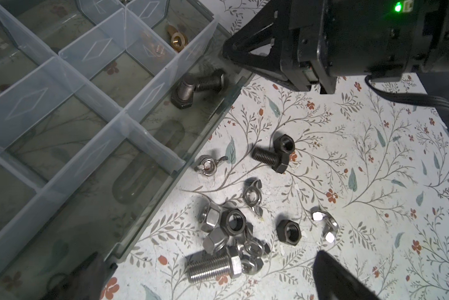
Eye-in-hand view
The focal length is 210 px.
in the cam frame, jaws up or down toward the brass wing nut near (x=177, y=40)
up
Check: the brass wing nut near (x=177, y=40) lies to the left of the end effector? Answer yes or no.
Yes
Distance of the black screw near (x=268, y=157) from the gripper fingertips? (Unit: mm) Digits only.
174
distance gripper fingertips→the black nut near (x=283, y=143)? (Unit: mm) Digits only.
208
Going 490 millimeters along the direction the fingers point: short of the brass wing nut near (x=177, y=40) still? Answer yes or no.
No
